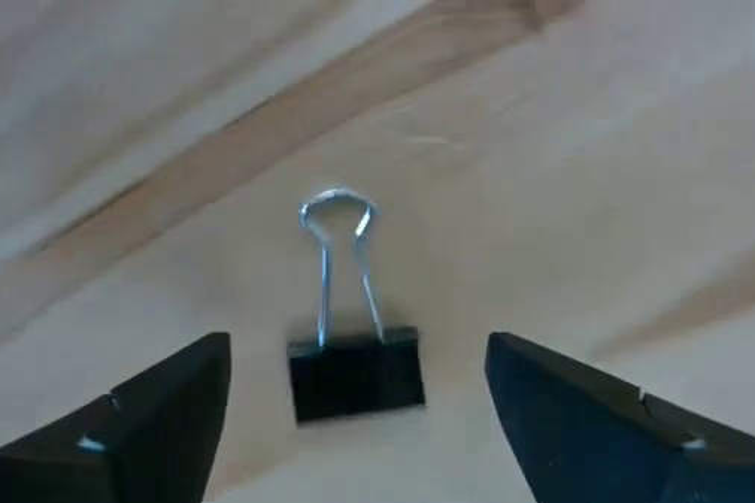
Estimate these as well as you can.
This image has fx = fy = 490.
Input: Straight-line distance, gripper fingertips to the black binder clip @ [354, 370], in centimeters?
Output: 2.8 cm
